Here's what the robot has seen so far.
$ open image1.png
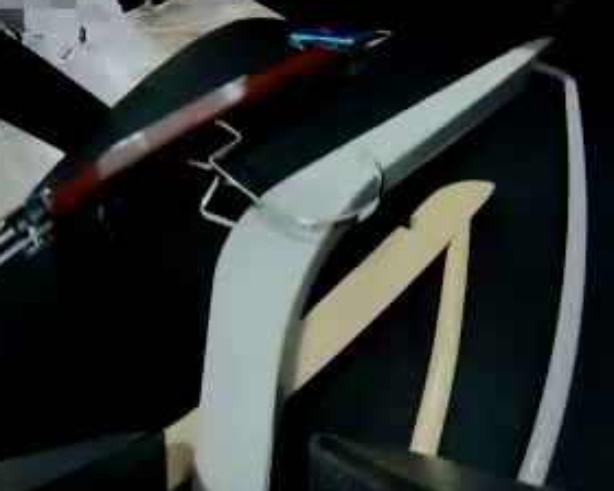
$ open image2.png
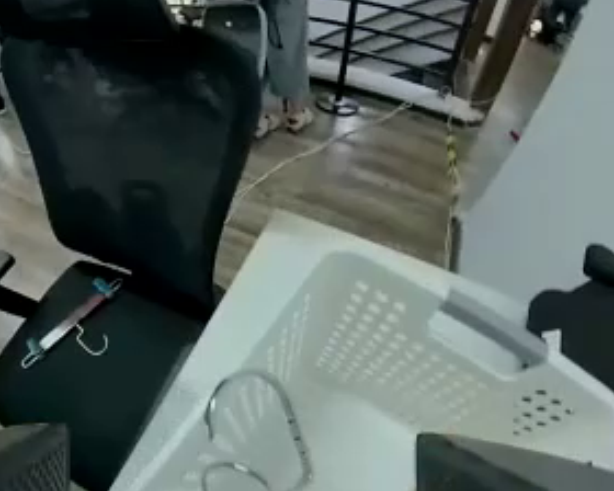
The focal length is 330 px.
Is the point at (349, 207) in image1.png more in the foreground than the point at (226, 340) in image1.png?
No

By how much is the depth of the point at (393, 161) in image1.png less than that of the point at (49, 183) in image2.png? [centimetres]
41.5 cm

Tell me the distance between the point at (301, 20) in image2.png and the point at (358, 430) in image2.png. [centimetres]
159.1 cm

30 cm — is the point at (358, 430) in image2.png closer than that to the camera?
No

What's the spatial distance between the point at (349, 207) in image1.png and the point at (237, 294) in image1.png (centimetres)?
5.3 cm

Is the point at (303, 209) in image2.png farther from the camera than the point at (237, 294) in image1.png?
Yes

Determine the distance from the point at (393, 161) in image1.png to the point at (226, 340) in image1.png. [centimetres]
9.8 cm

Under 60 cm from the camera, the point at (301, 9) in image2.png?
No

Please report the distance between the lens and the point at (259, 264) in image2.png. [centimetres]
46.4 cm

